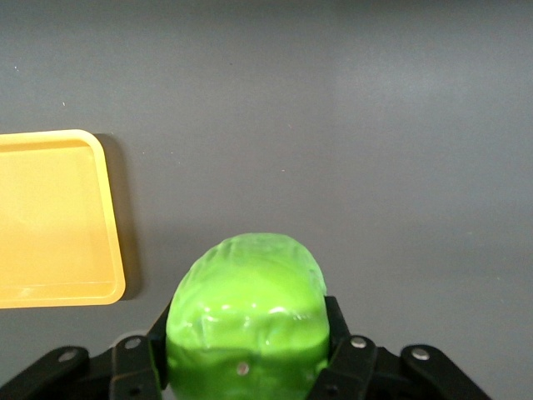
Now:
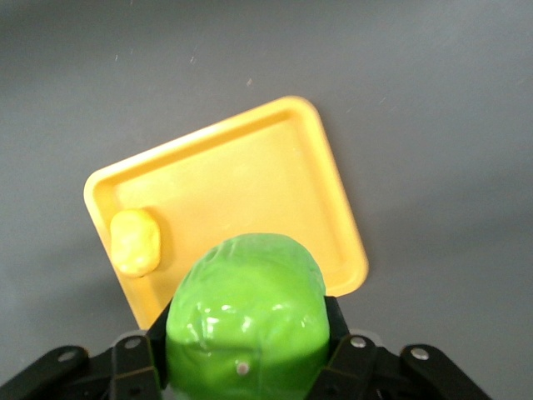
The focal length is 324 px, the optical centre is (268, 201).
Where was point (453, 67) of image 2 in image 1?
[231, 145]
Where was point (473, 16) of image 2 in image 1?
[254, 109]
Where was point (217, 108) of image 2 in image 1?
[31, 120]
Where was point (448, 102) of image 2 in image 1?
[223, 172]
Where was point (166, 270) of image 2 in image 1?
out of view
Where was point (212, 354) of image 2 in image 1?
moved
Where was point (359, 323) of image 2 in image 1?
[122, 331]
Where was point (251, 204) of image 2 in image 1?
[47, 209]
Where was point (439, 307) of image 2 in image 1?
hidden
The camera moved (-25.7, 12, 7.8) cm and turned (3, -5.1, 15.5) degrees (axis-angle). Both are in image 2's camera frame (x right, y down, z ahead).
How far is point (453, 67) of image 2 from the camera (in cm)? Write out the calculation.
Match in image 1: (231, 145)
Lens distortion: small
Without the rotation = (231, 145) rotated by (-3, 5.1, -15.5) degrees = (249, 170)
Shift in x = 249 - 453 = -204 px
Pixels from centre = 249 - 268 = -19 px
Depth = (focal length * move right - pixels from centre * move ahead) / shift = (324 * (-25.7) - (-19) * 7.8) / (-204) = (-8326.8 - (-148.2)) / (-204) = -8178.6 / (-204) = 40.1 cm
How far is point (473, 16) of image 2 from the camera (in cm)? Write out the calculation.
Match in image 1: (254, 109)
Lens distortion: small
Without the rotation = (254, 109) rotated by (-3, 5.1, -15.5) degrees = (261, 130)
Shift in x = 261 - 473 = -212 px
Pixels from centre = 261 - 268 = -7 px
Depth = (focal length * move right - pixels from centre * move ahead) / shift = (324 * (-25.7) - (-7) * 7.8) / (-212) = (-8326.8 - (-54.6)) / (-212) = -8272.2 / (-212) = 39.0 cm
